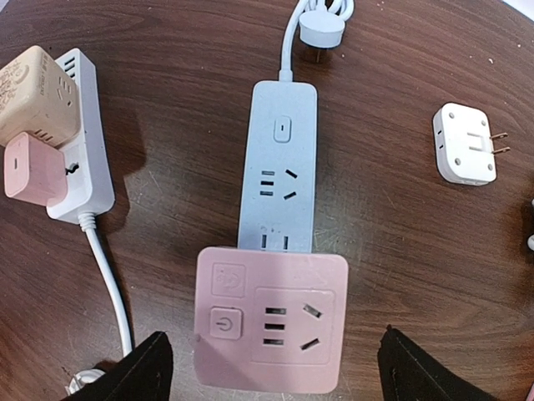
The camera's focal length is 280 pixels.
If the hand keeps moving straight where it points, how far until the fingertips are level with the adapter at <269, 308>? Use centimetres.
about 1.4 centimetres
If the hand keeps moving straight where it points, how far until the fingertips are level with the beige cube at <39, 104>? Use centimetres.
about 8.0 centimetres
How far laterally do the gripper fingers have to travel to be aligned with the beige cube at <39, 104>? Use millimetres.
left: 148 millimetres
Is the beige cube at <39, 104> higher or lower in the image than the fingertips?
higher
